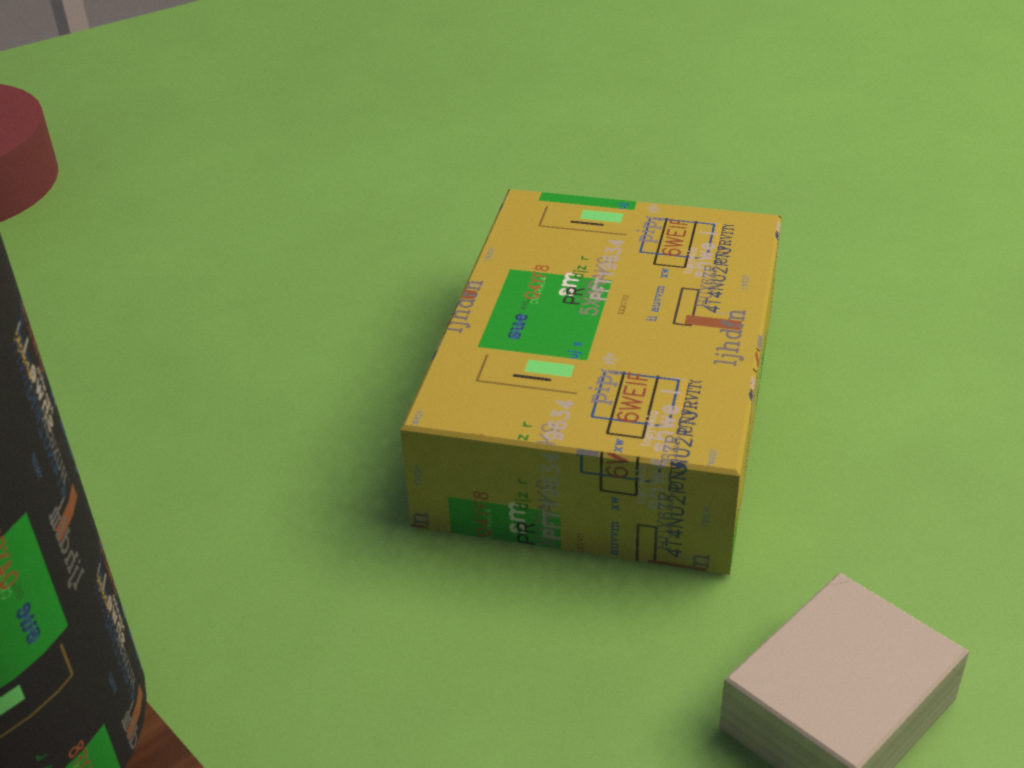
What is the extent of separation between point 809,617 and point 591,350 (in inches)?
2.91

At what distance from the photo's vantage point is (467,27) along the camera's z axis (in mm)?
479

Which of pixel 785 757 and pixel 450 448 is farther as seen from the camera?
pixel 450 448

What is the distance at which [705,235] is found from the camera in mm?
322

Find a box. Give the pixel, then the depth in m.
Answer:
[598,381], 0.282 m

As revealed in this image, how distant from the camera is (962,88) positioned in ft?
1.42

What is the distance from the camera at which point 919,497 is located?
29.4cm

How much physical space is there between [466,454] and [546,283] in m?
0.05

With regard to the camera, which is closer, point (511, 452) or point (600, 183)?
point (511, 452)

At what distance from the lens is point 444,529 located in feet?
0.95

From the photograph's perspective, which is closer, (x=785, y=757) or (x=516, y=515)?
(x=785, y=757)

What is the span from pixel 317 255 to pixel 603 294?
0.332ft

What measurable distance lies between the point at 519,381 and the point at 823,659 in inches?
3.28

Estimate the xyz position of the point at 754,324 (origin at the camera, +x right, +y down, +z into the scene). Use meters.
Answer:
(0.052, -0.013, 0.295)

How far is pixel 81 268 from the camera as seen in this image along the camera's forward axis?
37.2 cm

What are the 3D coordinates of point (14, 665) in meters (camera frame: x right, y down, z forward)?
(-0.075, 0.042, 0.205)

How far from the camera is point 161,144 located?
423mm

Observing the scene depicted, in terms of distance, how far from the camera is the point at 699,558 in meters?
0.28
